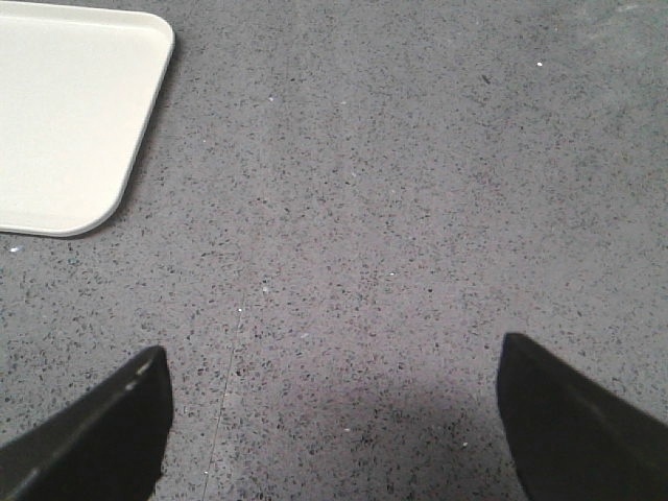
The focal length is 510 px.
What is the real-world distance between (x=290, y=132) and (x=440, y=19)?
192 millimetres

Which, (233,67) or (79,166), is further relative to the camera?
(233,67)

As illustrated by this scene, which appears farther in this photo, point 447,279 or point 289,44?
point 289,44

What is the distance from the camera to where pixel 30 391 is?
29.4cm

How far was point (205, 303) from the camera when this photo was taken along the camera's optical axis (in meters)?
0.32

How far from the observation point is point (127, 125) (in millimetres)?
393

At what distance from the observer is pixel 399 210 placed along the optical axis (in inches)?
14.36

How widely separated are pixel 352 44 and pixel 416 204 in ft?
0.57

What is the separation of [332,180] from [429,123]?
0.315 feet

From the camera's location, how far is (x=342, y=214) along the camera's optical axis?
36.1 cm

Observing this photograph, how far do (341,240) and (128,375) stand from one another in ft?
0.84

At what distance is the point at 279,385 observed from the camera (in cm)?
30.0

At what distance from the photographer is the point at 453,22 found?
471mm

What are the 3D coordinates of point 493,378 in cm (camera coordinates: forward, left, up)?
(30.7, -9.6, -8.3)

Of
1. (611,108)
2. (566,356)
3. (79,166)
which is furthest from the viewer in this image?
(611,108)

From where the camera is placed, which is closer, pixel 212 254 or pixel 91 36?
pixel 212 254

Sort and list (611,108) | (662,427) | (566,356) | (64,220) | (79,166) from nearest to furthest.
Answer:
1. (662,427)
2. (566,356)
3. (64,220)
4. (79,166)
5. (611,108)

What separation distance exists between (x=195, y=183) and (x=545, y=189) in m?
0.25

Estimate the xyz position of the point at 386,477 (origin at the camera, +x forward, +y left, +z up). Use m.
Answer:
(0.278, -0.030, -0.128)

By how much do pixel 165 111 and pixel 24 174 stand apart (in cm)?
11.0

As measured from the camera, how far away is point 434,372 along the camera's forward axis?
307mm

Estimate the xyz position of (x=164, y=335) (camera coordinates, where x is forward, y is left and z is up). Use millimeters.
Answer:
(312, 101, -59)

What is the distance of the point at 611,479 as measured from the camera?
75 millimetres
